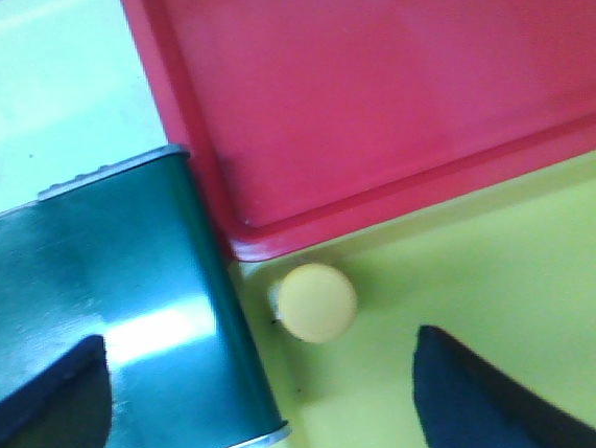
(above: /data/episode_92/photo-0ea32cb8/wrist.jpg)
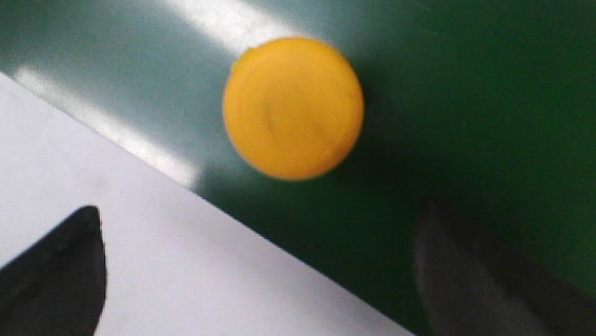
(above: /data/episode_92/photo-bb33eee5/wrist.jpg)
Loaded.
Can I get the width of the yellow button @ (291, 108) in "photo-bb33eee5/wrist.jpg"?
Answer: 0.04 m.
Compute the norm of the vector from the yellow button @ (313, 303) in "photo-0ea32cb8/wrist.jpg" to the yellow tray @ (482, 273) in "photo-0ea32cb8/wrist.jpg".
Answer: 0.13 m.
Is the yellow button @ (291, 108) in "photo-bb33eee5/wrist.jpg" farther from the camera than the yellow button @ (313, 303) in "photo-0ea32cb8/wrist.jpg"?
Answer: No.
